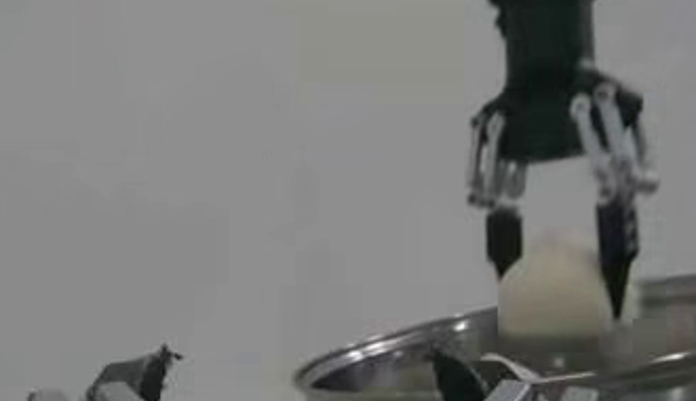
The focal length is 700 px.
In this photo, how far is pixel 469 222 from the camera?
75.1 cm

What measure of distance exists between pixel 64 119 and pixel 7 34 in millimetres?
101

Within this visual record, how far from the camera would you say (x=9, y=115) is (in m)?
0.646

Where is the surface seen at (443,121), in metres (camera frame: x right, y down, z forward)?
(0.098, -0.084, 0.752)

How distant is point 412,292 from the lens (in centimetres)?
73.1

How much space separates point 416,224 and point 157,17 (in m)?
0.340

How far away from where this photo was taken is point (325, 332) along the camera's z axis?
0.709 metres

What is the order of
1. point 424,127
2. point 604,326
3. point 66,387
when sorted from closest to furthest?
point 604,326 < point 66,387 < point 424,127

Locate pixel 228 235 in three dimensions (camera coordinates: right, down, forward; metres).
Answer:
(-0.122, 0.035, 0.691)

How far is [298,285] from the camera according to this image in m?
0.705

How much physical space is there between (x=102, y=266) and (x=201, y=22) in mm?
266

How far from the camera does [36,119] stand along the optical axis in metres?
0.652

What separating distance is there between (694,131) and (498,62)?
9.51 inches

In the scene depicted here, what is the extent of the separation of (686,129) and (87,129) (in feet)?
2.139

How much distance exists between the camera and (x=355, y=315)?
2.349ft

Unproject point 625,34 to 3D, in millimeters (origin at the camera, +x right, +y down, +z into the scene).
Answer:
(304, -184, 810)

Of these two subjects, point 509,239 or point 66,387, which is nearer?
point 509,239

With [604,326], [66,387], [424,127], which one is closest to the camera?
[604,326]

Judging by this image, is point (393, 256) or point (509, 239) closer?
point (509, 239)

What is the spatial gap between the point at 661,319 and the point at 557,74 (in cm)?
19.5

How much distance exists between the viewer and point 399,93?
742 millimetres

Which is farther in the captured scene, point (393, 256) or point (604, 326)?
point (393, 256)

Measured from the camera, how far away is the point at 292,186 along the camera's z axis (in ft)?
2.327
